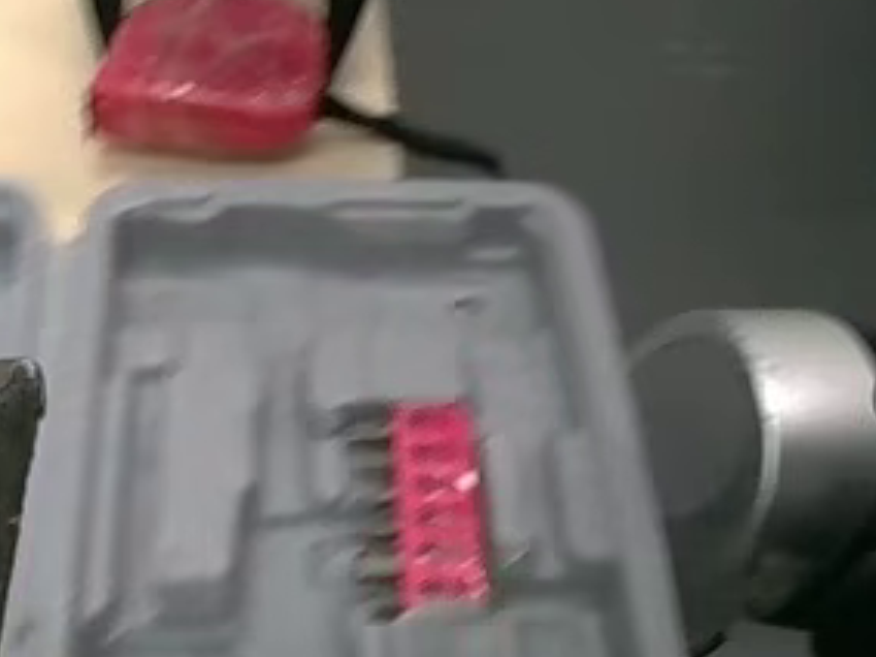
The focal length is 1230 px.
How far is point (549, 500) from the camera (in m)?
0.251
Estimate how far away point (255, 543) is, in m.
0.249
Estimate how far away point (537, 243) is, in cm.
29.2
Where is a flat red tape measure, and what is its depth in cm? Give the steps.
Location: (218, 69)
Edges: (97, 71), (329, 71)
Size in pixels = 329 − 97 = 232 px
True size ≈ 6.0 cm
Depth = focal length × true size ÷ size in pixels = 1230 × 6.0 ÷ 232 = 31.8 cm
